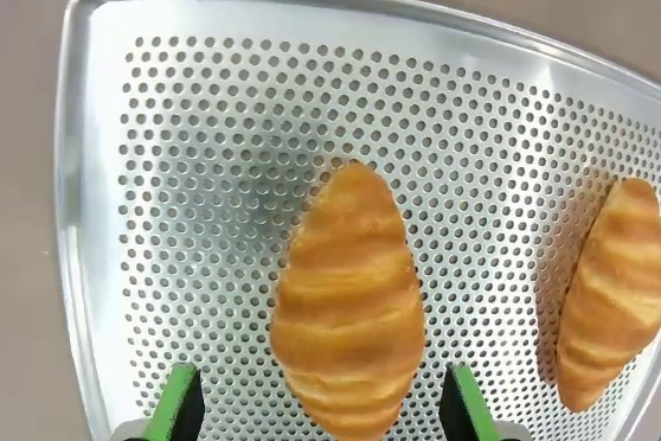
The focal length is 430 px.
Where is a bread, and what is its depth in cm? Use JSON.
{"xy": [348, 339], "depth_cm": 16.7}
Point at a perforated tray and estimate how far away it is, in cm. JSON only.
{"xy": [215, 96], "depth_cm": 17.4}
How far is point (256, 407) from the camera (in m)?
0.228
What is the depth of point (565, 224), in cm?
21.1
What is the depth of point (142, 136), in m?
0.176
